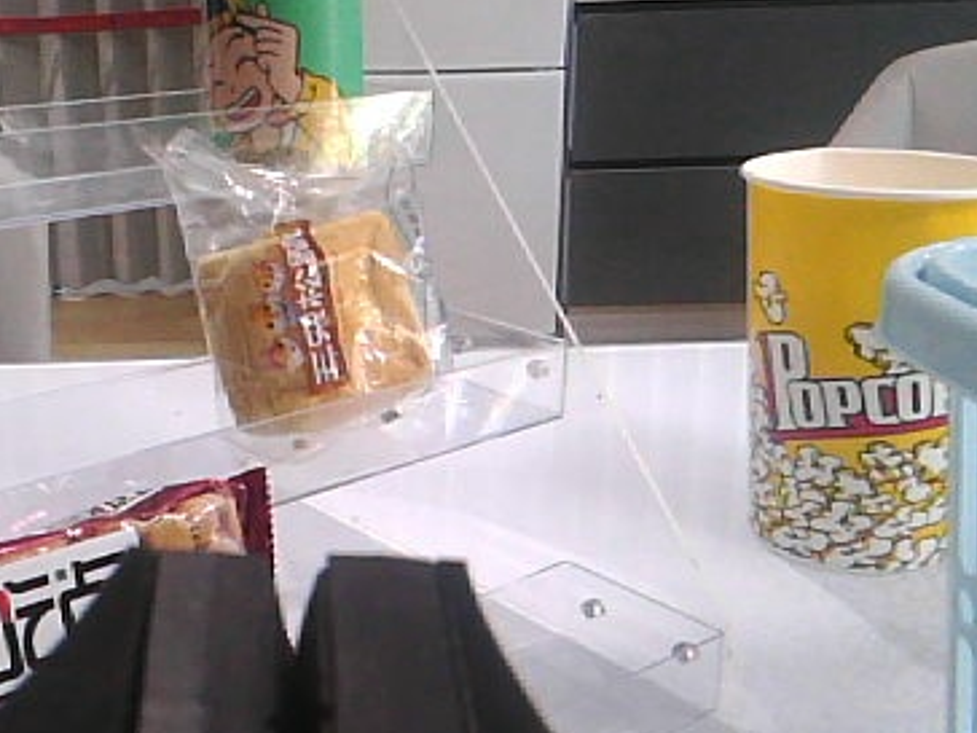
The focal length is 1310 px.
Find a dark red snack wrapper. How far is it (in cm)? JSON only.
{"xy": [1, 624], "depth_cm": 34.2}
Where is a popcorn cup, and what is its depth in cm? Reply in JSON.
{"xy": [873, 382], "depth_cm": 56.7}
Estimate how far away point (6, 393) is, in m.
0.890
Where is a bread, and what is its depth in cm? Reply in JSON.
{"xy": [310, 315], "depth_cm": 46.7}
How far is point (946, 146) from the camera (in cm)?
165.7
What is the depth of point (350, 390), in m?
0.478
